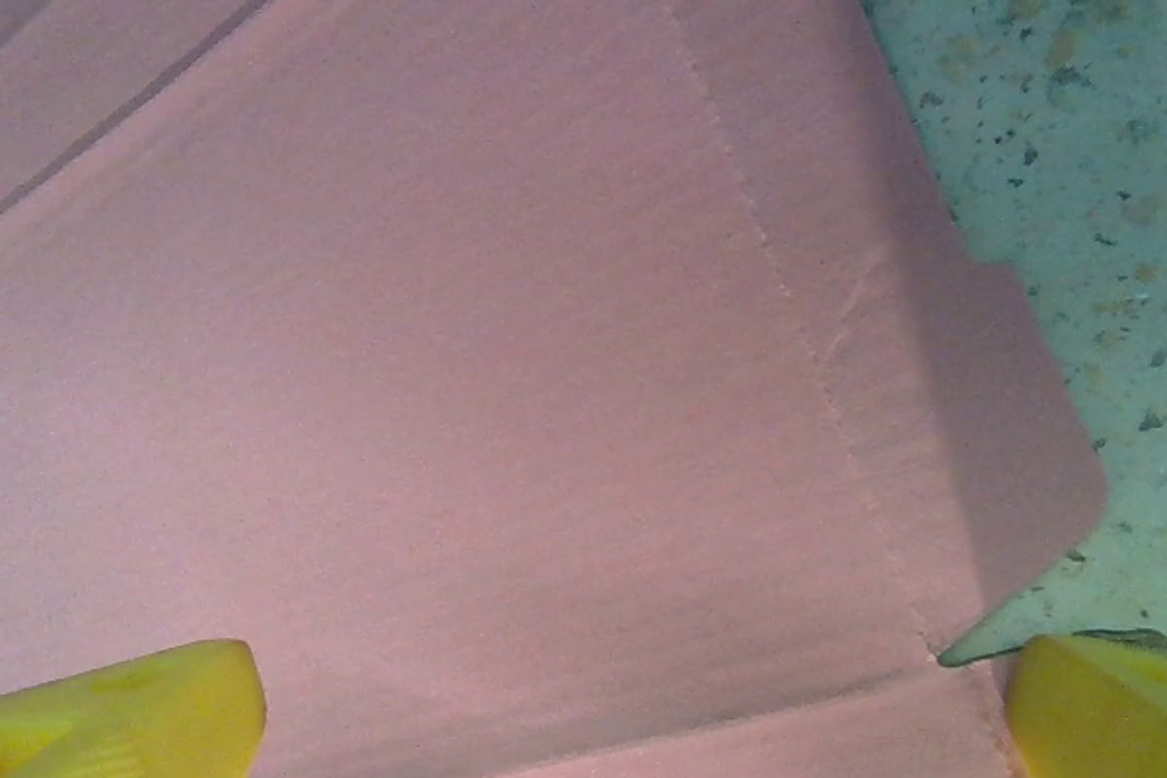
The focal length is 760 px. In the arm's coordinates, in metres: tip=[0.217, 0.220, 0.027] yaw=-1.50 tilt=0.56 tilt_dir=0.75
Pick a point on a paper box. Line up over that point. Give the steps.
Paper box: at (487, 370)
Spot straight below the gripper: (679, 636)
Offset right in the image ~ -0.029 m
Offset up in the image ~ 0.038 m
Image right, in the arm's axes = (cos(yaw), sin(yaw)) = (cos(-1.50), sin(-1.50)) = (0.071, -0.997)
Image up, in the arm's axes = (-sin(yaw), cos(yaw)) = (0.997, 0.071)
Move = offset right * image right + offset up * image up = -0.029 * (0.071, -0.997) + 0.038 * (0.997, 0.071) = (0.036, 0.032) m
Target = tip + move = (0.217, 0.220) + (0.036, 0.032) = (0.253, 0.252) m
Distance to move = sqrt(0.036**2 + 0.032**2) = 0.048 m
Lined up before moving (within 0.02 m)? 0.048 >= 0.02, so no
